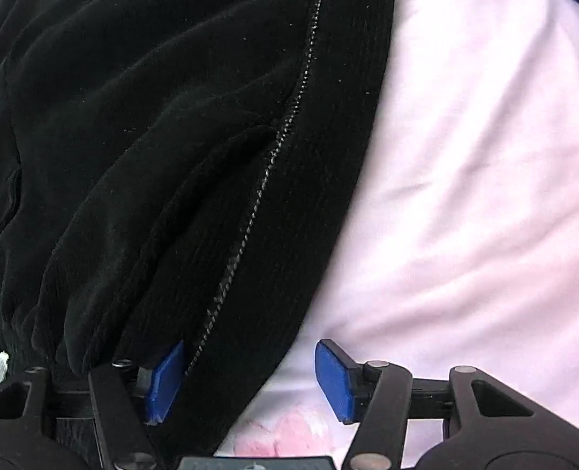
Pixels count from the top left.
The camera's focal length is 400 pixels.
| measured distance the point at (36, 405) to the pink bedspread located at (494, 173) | 0.15 metres. |
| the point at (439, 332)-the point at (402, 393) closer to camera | The point at (402, 393). |
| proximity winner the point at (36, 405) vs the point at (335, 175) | The point at (36, 405). |
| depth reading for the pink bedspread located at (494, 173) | 0.12 metres. |
